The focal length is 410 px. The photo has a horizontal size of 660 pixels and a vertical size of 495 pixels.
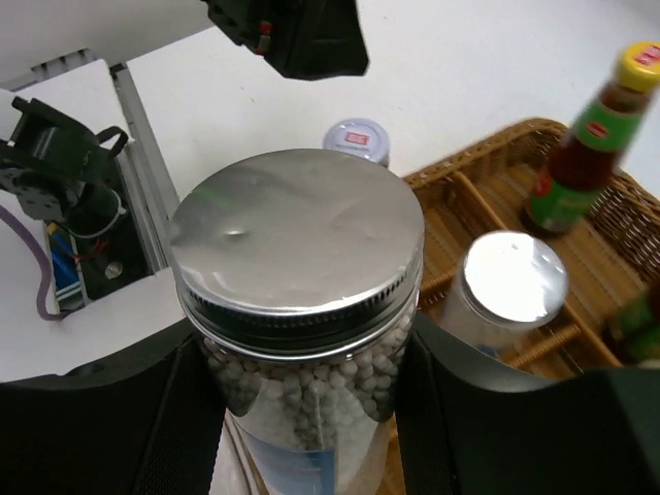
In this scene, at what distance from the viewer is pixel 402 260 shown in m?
0.078

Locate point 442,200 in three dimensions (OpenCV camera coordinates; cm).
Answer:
(11.8, -5.5, 42.3)

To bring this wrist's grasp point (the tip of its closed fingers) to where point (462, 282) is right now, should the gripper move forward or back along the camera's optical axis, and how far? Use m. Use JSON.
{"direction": "forward", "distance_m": 0.093}

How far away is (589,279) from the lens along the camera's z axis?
38.0cm

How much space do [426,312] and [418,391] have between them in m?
0.297

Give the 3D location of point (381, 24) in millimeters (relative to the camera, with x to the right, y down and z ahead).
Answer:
(74, -334, 583)

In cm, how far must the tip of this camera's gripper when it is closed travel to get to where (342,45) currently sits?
19.4

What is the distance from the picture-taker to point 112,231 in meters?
0.457

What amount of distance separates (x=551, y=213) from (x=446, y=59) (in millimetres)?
287

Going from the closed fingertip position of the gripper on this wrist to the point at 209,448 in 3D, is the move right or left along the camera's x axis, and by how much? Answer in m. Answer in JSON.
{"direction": "left", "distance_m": 0.027}

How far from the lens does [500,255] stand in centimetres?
24.0

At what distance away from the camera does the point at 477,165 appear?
1.329 feet

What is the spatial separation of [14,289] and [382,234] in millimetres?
512

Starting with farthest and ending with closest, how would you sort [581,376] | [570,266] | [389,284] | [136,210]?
[136,210] > [570,266] > [389,284] > [581,376]

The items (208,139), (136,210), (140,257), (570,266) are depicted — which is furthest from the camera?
(208,139)

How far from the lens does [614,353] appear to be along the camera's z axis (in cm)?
34.4

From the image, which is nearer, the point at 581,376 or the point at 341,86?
the point at 581,376

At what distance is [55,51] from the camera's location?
610mm

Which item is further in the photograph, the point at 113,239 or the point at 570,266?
the point at 113,239

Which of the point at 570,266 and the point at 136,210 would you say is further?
the point at 136,210

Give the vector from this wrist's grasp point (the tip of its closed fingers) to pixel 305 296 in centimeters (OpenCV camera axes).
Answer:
(0.2, -0.9, -7.6)

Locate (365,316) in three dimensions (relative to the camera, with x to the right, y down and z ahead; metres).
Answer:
(0.007, 0.012, 0.076)

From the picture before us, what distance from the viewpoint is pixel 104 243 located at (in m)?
0.453

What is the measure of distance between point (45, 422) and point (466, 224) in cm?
40.2

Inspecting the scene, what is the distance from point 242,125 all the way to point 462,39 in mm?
323

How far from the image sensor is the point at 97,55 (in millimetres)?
636

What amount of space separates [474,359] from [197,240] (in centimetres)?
6.2
